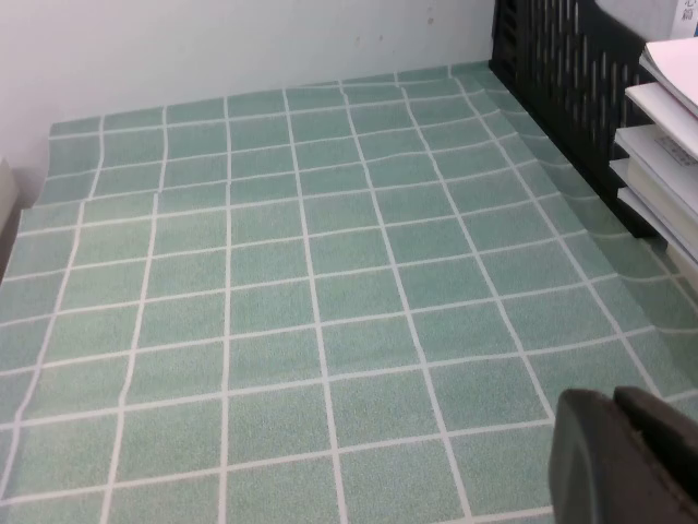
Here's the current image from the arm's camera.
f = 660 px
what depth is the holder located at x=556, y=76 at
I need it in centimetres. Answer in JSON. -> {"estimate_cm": 46.2}
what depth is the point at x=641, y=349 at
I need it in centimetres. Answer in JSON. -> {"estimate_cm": 32.0}
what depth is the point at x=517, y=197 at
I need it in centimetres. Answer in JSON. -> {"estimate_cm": 42.7}
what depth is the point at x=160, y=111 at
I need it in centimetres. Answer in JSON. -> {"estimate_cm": 54.7}
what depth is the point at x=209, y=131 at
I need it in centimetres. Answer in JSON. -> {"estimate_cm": 52.4}
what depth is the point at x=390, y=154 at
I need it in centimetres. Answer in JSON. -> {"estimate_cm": 48.2}
